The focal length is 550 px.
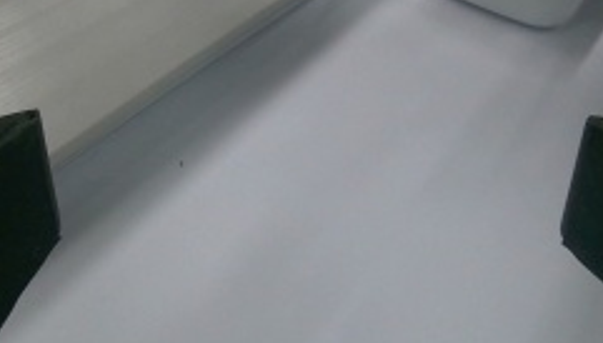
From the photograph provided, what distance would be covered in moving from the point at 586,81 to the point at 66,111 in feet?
1.015

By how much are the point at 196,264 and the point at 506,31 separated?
0.873 ft

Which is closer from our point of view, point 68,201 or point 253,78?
point 68,201

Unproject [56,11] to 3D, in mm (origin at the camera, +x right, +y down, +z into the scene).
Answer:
(-153, -100, 325)

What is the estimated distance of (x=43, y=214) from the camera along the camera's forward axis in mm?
88

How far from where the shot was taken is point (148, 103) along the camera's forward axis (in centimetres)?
29.2

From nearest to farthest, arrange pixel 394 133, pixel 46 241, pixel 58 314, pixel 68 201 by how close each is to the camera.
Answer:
pixel 46 241 → pixel 58 314 → pixel 68 201 → pixel 394 133

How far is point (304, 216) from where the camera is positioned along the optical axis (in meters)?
0.262

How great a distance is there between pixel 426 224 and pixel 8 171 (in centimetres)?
21.5

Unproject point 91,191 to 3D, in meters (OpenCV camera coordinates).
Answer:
(-0.102, 0.010, 0.260)

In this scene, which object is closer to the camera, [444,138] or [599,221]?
[599,221]

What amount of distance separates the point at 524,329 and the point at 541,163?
0.328ft

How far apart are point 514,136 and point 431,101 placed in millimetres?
49

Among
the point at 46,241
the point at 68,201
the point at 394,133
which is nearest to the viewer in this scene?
the point at 46,241

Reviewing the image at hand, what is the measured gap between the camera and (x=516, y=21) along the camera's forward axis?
381mm

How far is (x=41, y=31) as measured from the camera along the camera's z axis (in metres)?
0.311

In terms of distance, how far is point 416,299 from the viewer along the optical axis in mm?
240

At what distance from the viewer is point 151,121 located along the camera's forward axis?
293mm

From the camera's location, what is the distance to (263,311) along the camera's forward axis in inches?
9.03

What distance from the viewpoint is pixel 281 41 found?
0.347m

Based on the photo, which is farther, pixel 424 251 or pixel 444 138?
pixel 444 138

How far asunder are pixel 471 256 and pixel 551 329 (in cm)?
4.3

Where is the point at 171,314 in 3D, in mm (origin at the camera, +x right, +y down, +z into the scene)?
(-54, 59, 224)
